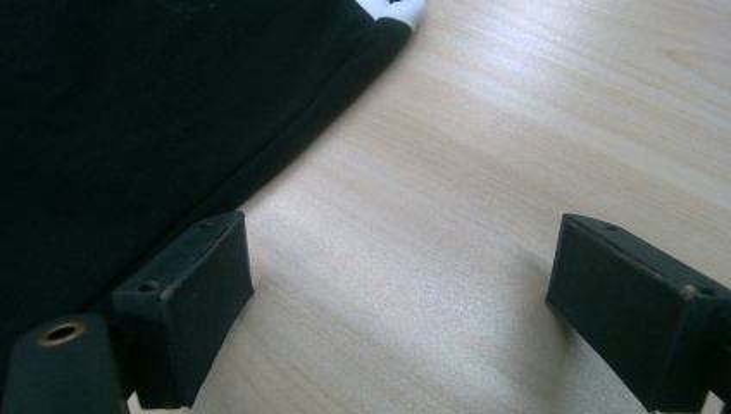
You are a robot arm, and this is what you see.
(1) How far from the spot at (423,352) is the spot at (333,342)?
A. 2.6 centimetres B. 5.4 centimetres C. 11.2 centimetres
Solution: A
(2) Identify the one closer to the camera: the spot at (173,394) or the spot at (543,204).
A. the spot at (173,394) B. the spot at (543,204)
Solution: A
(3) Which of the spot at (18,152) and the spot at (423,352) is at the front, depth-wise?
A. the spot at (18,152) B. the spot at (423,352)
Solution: B
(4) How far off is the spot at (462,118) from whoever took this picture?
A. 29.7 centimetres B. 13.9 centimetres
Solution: B
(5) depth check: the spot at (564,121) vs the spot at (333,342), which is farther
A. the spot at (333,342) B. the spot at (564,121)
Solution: B
